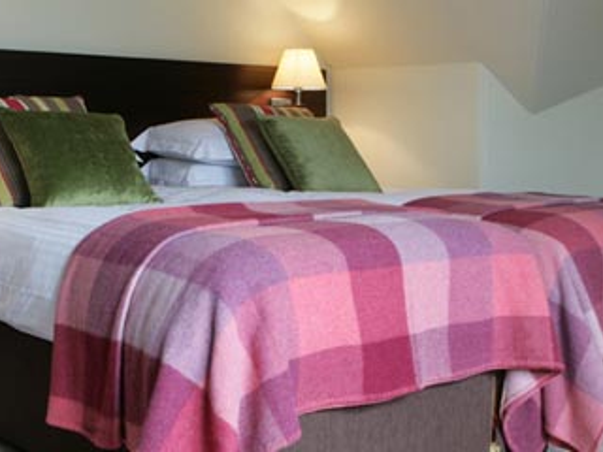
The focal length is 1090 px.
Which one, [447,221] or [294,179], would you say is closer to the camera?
[447,221]

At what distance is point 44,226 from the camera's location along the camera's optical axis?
2.68 m

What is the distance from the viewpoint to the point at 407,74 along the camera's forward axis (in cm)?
481

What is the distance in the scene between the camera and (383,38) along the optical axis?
4.73 m

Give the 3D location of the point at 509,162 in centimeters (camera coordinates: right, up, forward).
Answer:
(89, 27, 464)

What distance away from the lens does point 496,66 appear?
4490 millimetres

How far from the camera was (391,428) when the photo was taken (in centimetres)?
223

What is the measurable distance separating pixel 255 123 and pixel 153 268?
2.06 meters

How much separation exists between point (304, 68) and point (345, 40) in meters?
0.30

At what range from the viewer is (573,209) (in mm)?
3060

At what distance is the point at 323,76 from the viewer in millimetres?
4981

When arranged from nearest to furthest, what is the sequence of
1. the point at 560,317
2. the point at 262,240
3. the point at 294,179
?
the point at 262,240 → the point at 560,317 → the point at 294,179

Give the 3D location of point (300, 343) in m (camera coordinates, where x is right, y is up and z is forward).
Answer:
(0.00, -0.22, 2.03)

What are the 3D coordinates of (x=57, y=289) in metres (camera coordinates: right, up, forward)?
(-0.53, -0.14, 2.40)

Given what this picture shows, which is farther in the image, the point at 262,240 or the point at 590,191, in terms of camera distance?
the point at 590,191

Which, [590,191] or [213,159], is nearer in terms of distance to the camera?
[213,159]

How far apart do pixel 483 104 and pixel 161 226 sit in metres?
2.51

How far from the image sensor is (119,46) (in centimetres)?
430

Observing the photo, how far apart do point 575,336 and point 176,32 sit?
97.6 inches

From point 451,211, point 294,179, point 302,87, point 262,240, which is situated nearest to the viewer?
point 262,240

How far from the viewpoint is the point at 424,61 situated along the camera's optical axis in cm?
472

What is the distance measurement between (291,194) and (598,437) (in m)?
1.52

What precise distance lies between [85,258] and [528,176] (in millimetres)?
2803
